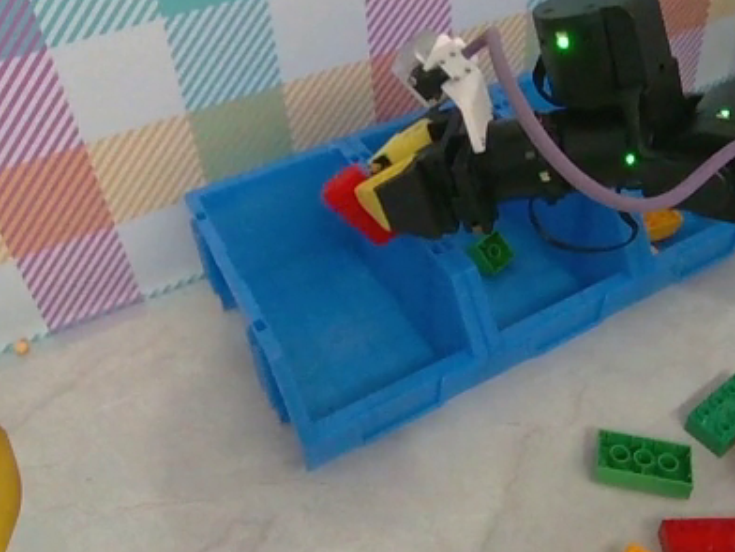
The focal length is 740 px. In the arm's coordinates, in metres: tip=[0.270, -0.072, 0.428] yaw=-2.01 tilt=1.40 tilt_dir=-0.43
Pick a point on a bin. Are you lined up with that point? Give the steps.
Bin: pixel (353, 417)
Where the gripper would land, going straight down: below the image
Offset right in the image ≈ -0.042 m
Offset up in the image ≈ 0.264 m
Image right, in the arm's axes = (cos(yaw), sin(yaw)) = (cos(-2.01), sin(-2.01)) = (-0.425, -0.905)
Image up, in the arm's axes = (-sin(yaw), cos(yaw)) = (0.905, -0.425)
Move = offset right × image right + offset up × image up = -0.042 × (-0.425, -0.905) + 0.264 × (0.905, -0.425) = (0.257, -0.074) m
Target = tip + move = (0.270, -0.072) + (0.257, -0.074) = (0.527, -0.146) m
Length of the move = √(0.257² + (-0.074)²) = 0.267 m
Lined up (within 0.02 m)? 0.267 ≥ 0.02, so no
